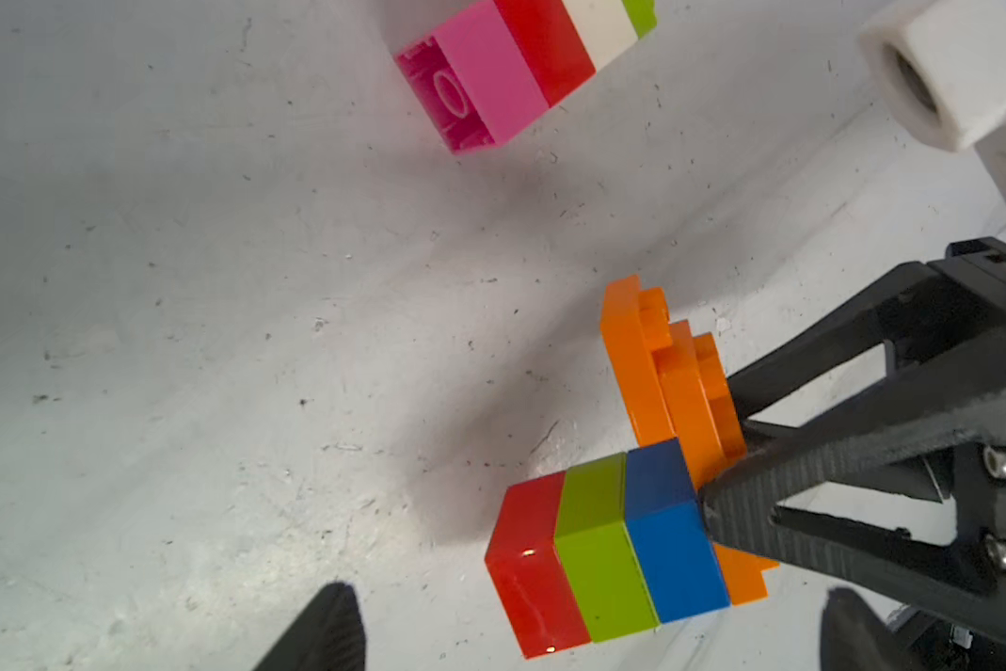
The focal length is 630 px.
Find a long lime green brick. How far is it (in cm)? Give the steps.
Pixel: (595, 548)
Edges: (560, 558), (630, 543)
Apparent size = √((630 - 560)² + (558 - 543)²) = 72 px
True size ≈ 1.8 cm
Depth = focal length × true size / apparent size = 630 × 1.8 / 72 = 15.8 cm
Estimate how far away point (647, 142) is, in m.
0.235
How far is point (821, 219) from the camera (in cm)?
30.0
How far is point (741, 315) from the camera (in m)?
0.271
